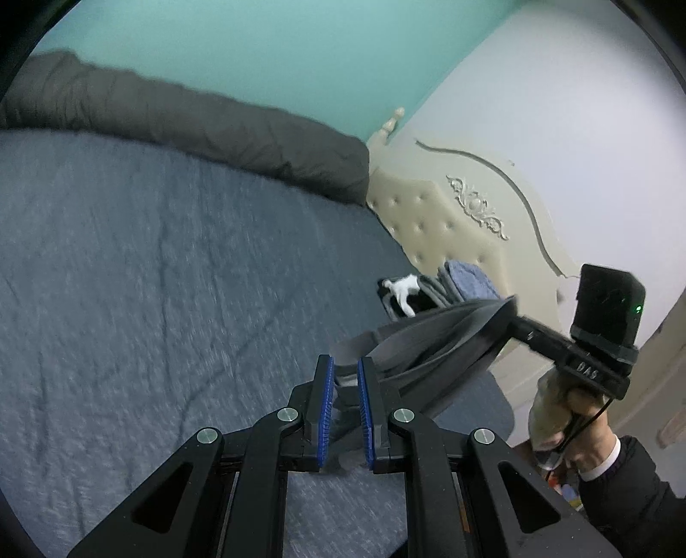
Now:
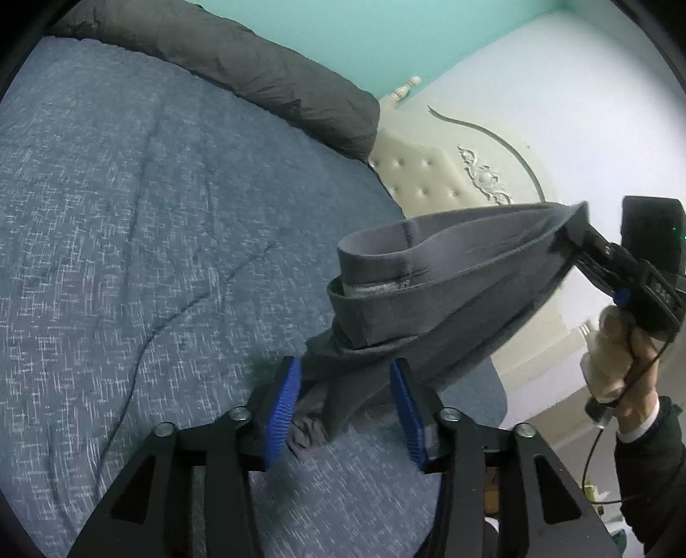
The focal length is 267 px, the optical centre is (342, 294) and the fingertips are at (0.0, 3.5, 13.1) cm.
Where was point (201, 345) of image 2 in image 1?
[222, 405]
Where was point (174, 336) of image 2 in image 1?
[204, 401]
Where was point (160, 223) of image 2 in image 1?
[183, 323]
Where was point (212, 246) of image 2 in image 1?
[222, 334]
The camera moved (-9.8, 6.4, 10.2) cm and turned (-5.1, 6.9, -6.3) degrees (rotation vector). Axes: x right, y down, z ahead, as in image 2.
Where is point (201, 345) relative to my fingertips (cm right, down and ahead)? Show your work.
Match in image 1: (222, 405)
Lens distortion: too large to triangulate
Depth by eye ≈ 22.2 cm
Right of the camera ≈ -13.3 cm
Down from the camera ≈ 4.8 cm
Offset = (right, down, depth) − fingertips = (-13.3, 4.8, 22.2) − (0.0, 3.5, 13.1) = (-13.3, 1.3, 9.1) cm
Between the fingers? no
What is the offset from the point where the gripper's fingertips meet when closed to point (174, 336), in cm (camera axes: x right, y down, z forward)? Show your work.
Match in image 1: (204, 401)
Lens distortion: too large to triangulate
Depth by eye ≈ 20.5 cm
Right of the camera ≈ -15.3 cm
Down from the camera ≈ 3.8 cm
Offset = (right, down, depth) − fingertips = (-15.3, 3.8, 20.5) − (0.0, 3.5, 13.1) = (-15.3, 0.3, 7.4) cm
Between the fingers? no
